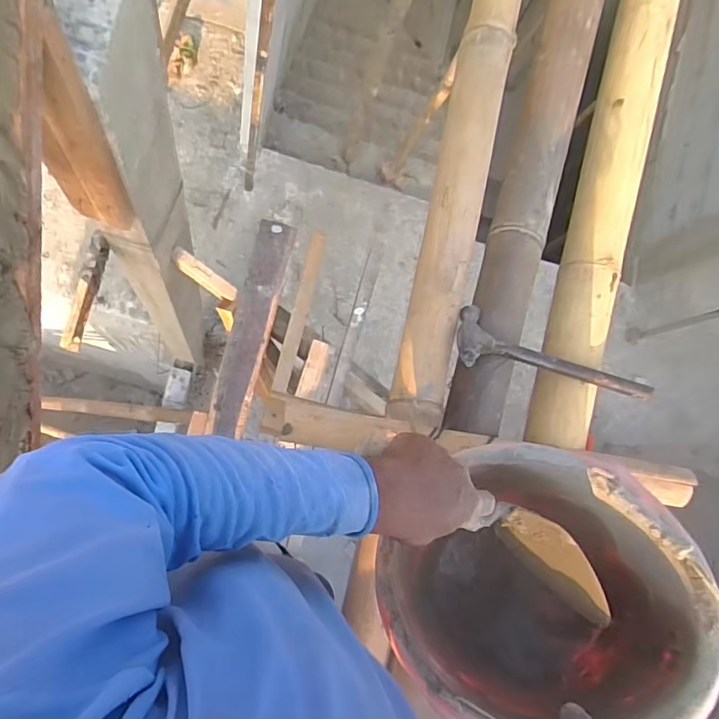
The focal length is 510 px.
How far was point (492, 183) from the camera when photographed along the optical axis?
2.638 ft

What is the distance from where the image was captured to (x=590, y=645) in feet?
1.97

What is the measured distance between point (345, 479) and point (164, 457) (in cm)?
12.8

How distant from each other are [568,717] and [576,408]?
0.41 m

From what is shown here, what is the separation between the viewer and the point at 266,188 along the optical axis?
2473 millimetres

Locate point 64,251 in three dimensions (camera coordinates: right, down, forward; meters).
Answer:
(-1.388, -0.504, 2.297)

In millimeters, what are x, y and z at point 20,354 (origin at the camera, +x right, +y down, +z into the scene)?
(-402, -7, 560)

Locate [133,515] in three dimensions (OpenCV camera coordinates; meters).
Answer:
(-0.105, 0.073, 0.218)

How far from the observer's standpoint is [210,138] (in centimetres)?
249.6

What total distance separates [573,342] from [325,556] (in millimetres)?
530

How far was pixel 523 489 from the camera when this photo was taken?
0.62 meters

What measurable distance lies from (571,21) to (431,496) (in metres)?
0.74

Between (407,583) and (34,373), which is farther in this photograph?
(34,373)

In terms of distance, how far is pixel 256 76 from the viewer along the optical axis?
6.121ft

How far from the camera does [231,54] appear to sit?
249.6 cm

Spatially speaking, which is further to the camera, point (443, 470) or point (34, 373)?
point (34, 373)

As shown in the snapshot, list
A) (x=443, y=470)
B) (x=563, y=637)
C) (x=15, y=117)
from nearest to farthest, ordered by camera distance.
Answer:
1. (x=443, y=470)
2. (x=15, y=117)
3. (x=563, y=637)

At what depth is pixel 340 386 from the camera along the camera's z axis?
4.205 ft

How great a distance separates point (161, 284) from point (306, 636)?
1.19 meters

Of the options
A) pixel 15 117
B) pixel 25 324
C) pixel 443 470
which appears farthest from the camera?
pixel 25 324

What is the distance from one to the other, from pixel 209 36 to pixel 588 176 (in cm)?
229.4

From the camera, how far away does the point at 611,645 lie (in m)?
0.58

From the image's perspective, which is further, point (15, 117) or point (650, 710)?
point (15, 117)
